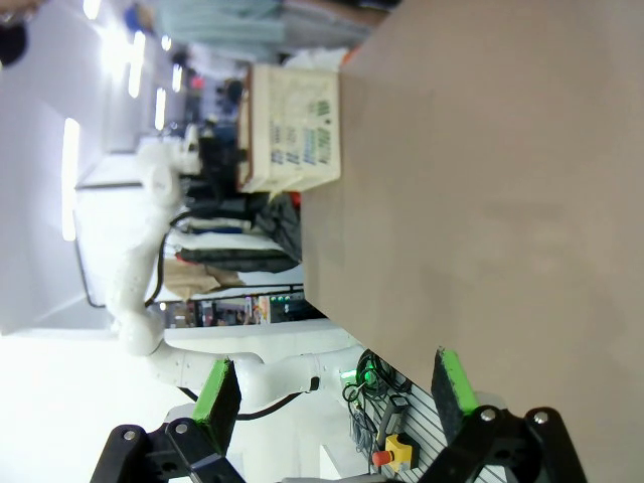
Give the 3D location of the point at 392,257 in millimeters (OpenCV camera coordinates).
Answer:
(114, 15, 598)

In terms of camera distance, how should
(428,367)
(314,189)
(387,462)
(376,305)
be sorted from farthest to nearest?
1. (314,189)
2. (387,462)
3. (376,305)
4. (428,367)

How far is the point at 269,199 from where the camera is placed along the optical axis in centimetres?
193.4

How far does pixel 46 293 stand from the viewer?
2.152 metres

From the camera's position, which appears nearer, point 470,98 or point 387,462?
point 470,98

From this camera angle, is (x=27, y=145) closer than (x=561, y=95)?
No

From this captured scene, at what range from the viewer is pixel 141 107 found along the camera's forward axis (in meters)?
3.642

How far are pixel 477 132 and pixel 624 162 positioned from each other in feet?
0.626

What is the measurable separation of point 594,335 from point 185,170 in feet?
3.077

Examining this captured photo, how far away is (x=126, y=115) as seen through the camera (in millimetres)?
3604

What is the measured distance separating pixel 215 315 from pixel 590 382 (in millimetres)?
3872

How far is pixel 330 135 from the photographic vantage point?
0.805 meters

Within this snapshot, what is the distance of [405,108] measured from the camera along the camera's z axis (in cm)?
53.1

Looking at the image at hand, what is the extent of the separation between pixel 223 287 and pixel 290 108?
1.592 metres

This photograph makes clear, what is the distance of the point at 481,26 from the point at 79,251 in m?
2.643

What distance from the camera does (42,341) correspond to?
1518 millimetres

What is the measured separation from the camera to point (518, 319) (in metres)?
0.330

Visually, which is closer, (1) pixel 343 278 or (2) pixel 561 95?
(2) pixel 561 95

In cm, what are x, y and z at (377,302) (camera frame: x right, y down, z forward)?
(9.8, 9.8, 65.4)

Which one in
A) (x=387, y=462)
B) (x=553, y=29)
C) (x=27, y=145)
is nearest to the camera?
(x=553, y=29)

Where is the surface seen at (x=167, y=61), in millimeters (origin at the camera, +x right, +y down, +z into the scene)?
(-1768, -2112, 3541)

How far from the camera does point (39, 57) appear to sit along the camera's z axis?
1.930 meters

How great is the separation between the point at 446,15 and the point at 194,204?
177.8 cm
